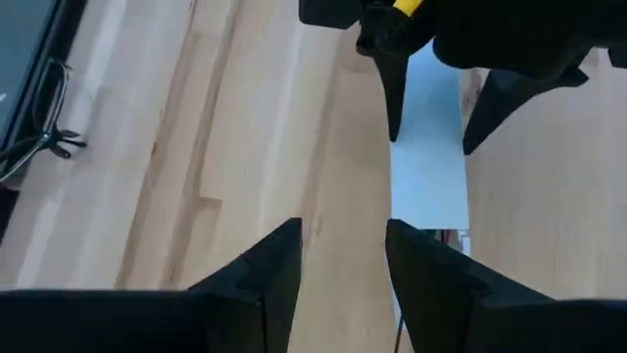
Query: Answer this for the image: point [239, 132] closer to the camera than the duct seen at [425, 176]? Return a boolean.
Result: false
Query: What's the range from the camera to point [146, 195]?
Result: 12.7 inches
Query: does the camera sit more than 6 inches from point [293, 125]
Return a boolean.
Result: true
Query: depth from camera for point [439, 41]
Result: 5.4 inches
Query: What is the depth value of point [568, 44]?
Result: 4.6 inches
